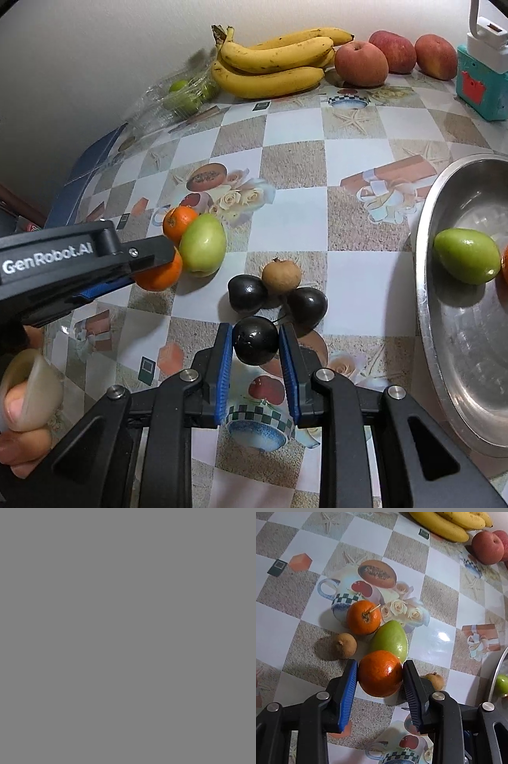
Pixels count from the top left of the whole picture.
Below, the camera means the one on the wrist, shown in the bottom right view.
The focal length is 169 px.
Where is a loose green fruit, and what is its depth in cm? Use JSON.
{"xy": [390, 639], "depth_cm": 16.5}
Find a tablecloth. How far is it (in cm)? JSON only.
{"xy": [271, 630], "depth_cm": 16.6}
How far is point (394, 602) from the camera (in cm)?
21.6
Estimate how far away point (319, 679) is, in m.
0.166
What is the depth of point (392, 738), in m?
0.164
